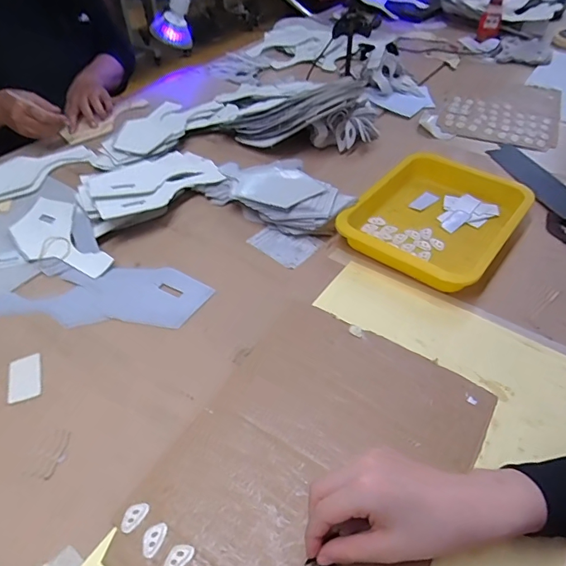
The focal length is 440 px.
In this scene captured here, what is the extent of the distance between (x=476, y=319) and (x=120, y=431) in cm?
40.6

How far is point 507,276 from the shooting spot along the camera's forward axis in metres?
0.567

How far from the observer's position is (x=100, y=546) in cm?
36.2

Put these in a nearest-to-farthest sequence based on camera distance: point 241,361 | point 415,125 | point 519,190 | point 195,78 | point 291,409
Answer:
point 291,409 < point 241,361 < point 519,190 < point 415,125 < point 195,78

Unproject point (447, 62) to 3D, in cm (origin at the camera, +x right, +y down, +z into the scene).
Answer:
(43.9, -58.6, 117.5)

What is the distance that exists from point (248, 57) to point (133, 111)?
0.422m

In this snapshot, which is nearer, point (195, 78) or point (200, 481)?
point (200, 481)

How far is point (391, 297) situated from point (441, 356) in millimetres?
97

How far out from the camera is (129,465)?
405 millimetres

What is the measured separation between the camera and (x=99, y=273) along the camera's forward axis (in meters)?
0.568

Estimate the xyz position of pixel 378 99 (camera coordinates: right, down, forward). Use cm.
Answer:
(21.2, -40.8, 98.3)

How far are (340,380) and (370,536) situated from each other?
0.549 ft

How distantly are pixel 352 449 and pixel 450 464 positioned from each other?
0.089 metres

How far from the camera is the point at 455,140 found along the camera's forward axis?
879 millimetres

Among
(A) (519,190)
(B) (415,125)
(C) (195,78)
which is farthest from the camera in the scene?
(C) (195,78)

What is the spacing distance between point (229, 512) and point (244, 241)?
1.156 feet

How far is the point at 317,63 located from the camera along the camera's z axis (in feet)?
3.681

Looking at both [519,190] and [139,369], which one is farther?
[519,190]

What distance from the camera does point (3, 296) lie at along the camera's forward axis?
1.805 feet

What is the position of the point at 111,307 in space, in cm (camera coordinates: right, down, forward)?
(-20.7, 2.9, 53.2)

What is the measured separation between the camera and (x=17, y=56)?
872 millimetres

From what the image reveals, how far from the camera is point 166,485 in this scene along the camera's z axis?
15.47 inches

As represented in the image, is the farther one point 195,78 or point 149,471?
point 195,78
